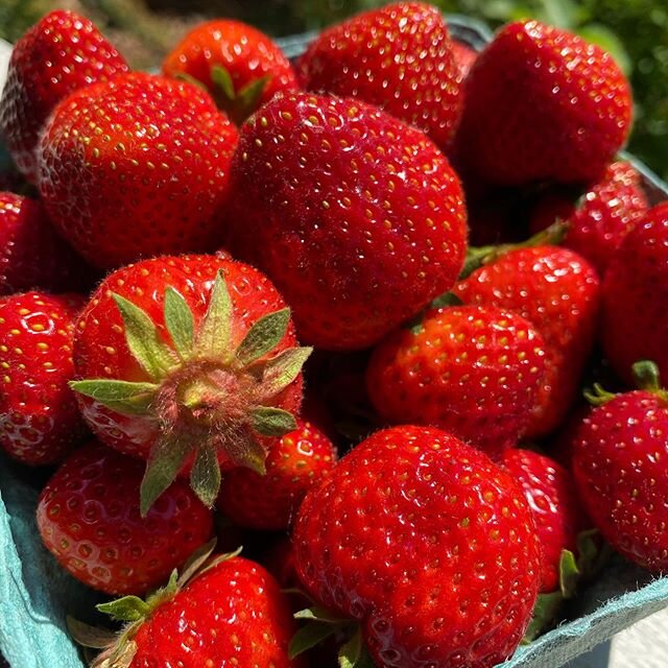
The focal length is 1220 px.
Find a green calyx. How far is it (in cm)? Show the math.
Pixel: (201, 389)
Endpoints: (143, 515), (222, 275)
Size in pixels = √((222 - 143)² + (515 - 275)²) = 253 px
Physical size ≈ 3.4 cm
Depth = focal length · physical size / size in pixels = 1220 · 3.4 / 253 = 16.4 cm
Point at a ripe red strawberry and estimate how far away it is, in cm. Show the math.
Pixel: (347, 215)
Endpoints: (269, 102), (411, 313)
Size in pixels = √((411 - 269)² + (313 - 102)²) = 254 px
Physical size ≈ 3.9 cm
Depth = focal length · physical size / size in pixels = 1220 · 3.9 / 254 = 18.7 cm
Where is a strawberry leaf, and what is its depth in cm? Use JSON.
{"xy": [179, 321], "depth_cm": 16.3}
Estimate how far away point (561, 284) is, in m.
0.216
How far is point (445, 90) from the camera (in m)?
0.221
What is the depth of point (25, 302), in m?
0.190
